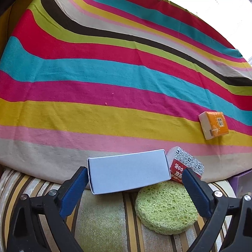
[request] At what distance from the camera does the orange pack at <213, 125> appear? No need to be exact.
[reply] It's 18 centimetres away.
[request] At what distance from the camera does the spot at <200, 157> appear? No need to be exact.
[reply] It's 18 centimetres away.
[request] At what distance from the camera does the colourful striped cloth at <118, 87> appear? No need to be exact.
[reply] It's 19 centimetres away.
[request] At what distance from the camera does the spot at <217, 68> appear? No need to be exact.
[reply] It's 36 centimetres away.
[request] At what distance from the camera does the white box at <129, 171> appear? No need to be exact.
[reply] It's 11 centimetres away.
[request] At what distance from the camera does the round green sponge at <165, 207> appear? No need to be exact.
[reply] It's 10 centimetres away.
